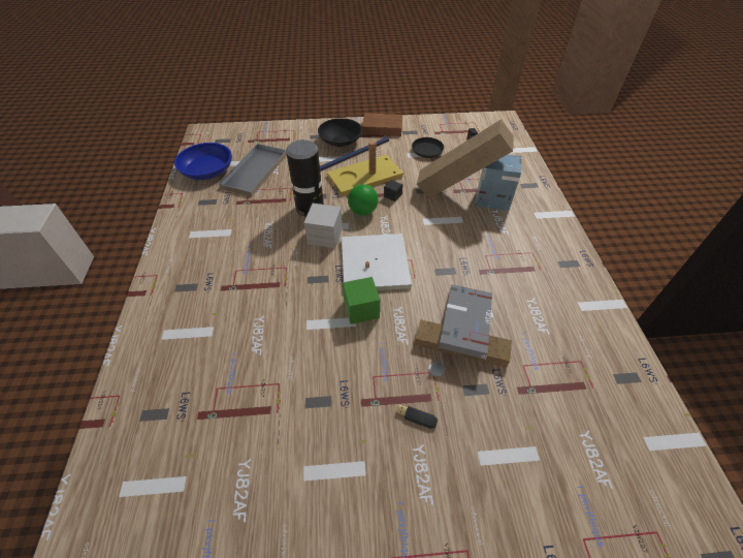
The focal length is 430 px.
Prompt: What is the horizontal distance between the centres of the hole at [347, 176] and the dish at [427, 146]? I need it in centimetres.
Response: around 20 cm

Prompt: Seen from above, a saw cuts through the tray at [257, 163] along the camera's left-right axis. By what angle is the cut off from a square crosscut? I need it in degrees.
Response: around 20 degrees

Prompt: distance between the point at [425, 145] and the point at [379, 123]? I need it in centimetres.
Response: around 12 cm

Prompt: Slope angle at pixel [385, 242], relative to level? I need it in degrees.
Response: around 0 degrees

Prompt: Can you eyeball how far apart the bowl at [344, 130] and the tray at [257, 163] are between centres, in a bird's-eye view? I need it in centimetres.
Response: around 20 cm

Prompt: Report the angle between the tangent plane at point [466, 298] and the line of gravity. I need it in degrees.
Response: around 78 degrees

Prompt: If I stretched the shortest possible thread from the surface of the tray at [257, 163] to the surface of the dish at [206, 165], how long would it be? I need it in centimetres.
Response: around 1 cm

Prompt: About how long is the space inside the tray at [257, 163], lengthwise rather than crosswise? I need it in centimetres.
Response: around 15 cm

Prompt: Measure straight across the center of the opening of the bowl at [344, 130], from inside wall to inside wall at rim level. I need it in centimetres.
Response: around 9 cm

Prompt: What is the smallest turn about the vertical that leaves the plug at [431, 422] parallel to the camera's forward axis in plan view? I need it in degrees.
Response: around 69 degrees

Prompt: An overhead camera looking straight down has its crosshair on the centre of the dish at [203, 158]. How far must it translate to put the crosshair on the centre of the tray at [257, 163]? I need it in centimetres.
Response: around 10 cm

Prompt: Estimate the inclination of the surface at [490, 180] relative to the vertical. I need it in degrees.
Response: around 0 degrees

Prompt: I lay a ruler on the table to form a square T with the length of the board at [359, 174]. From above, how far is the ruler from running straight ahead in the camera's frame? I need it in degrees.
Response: around 26 degrees

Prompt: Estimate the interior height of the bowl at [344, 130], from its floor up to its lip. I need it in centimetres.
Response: around 3 cm

